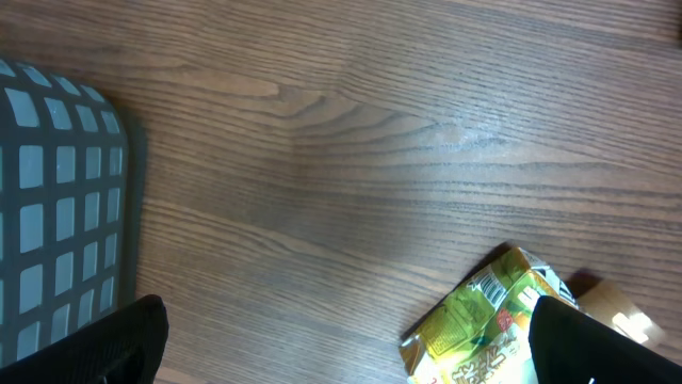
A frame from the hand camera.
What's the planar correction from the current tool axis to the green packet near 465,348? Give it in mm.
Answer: right: 92, down: 145
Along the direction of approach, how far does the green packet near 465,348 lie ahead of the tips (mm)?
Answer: 110
